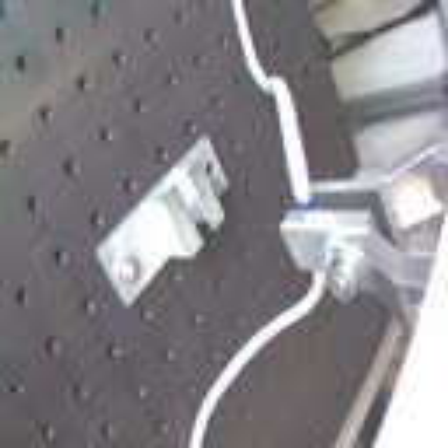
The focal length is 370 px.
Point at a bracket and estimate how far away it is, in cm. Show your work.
Position in the image: (162, 225)
Edge pixels: (114, 283), (222, 169)
Size in pixels = √((222 − 114)² + (283 − 169)²) = 157 px
Actual size ≈ 9.2 cm
Depth = focal length × actual size ÷ size in pixels = 370 × 9.2 ÷ 157 = 21.7 cm
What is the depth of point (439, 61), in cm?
85.7
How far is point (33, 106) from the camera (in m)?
0.180
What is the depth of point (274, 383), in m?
0.284
